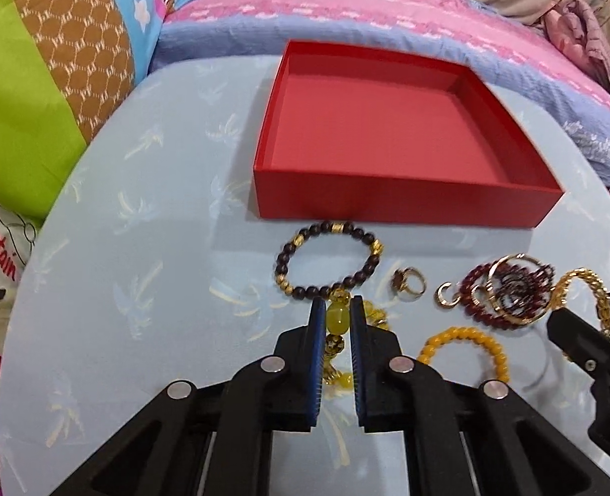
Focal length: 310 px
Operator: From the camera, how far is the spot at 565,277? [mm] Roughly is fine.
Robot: The camera is 120 millimetres from the spot at 565,277.
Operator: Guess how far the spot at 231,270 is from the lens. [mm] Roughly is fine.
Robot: It's about 198 millimetres away.
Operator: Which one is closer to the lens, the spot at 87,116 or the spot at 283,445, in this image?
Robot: That's the spot at 283,445.
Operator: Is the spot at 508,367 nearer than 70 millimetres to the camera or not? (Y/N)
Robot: N
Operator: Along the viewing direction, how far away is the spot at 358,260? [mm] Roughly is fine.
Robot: The depth is 204 millimetres.
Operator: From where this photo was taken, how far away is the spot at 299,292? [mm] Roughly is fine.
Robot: I'd estimate 188 millimetres.
